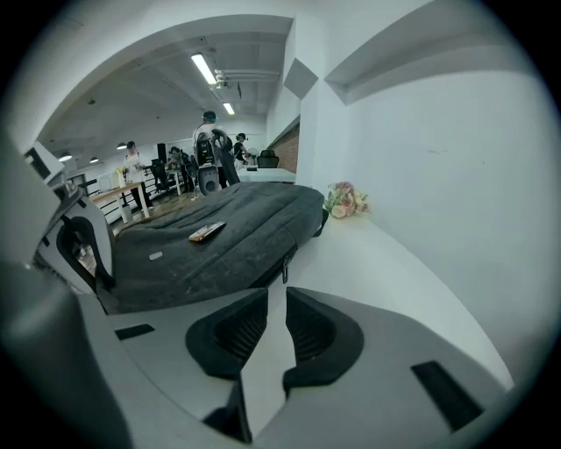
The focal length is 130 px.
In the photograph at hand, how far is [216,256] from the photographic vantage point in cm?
15.3

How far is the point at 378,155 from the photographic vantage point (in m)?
0.48

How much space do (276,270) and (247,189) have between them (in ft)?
0.91

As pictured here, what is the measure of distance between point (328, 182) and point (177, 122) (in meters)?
5.41

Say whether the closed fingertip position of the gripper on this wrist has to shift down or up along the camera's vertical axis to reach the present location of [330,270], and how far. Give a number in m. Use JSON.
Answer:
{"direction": "down", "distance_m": 0.028}

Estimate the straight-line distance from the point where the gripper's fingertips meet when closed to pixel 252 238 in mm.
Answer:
86

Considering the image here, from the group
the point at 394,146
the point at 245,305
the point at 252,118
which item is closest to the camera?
the point at 245,305

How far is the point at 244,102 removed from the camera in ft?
10.84

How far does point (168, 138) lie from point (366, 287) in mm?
5874

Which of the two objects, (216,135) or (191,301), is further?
(216,135)

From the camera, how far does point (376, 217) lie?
0.54 m

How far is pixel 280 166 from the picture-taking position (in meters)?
2.81

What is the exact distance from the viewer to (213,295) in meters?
0.11

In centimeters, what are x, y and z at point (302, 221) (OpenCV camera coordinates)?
(3.7, -0.3, 21.5)

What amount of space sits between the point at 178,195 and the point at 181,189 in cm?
48.8

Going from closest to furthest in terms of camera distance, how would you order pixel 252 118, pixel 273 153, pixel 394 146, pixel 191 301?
1. pixel 191 301
2. pixel 394 146
3. pixel 273 153
4. pixel 252 118

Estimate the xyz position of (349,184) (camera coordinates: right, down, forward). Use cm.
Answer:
(22.7, -12.7, 39.7)

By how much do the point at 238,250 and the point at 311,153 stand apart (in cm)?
84.2

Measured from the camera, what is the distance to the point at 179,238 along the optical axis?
212 millimetres

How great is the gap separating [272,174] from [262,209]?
55.45 inches

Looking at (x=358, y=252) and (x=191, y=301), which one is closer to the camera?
(x=191, y=301)

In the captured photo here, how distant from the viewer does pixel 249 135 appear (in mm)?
4056

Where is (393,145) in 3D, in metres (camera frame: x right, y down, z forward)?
(0.462, -0.319, 0.395)

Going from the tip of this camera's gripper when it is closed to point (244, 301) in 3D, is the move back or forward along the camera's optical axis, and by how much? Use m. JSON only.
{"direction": "back", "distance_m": 0.027}

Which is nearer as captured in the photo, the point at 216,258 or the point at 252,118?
the point at 216,258

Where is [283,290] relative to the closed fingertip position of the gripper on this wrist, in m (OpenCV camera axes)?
(0.012, 0.042, 0.067)

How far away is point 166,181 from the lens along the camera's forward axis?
9.121 feet
